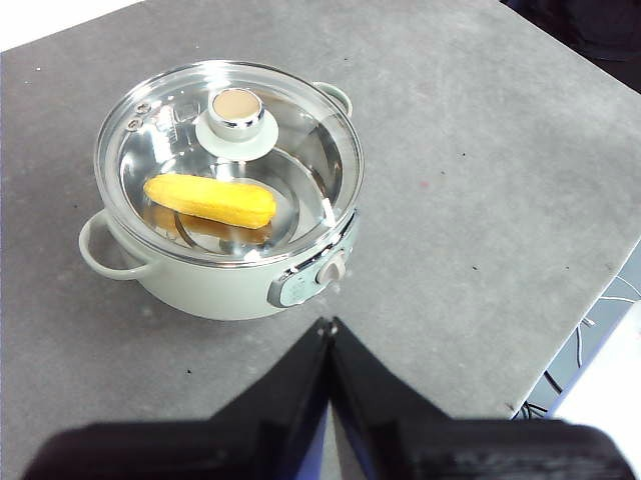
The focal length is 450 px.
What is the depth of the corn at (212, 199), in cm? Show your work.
True size ≈ 13.0 cm
Edges: (144, 186), (275, 211)
Size in the image = √((275 - 144)² + (211 - 186)²) = 133 px
Distance = focal length · true size / size in the image = 450 · 13.0 / 133 = 44.0 cm
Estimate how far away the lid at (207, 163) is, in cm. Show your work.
True size ≈ 23.9 cm
Edges: (95, 163), (362, 163)
Size in the image = 362 - 95 = 267 px
Distance = focal length · true size / size in the image = 450 · 23.9 / 267 = 40.3 cm
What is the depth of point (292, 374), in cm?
9.4
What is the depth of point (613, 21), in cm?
132.6
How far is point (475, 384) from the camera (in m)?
0.48
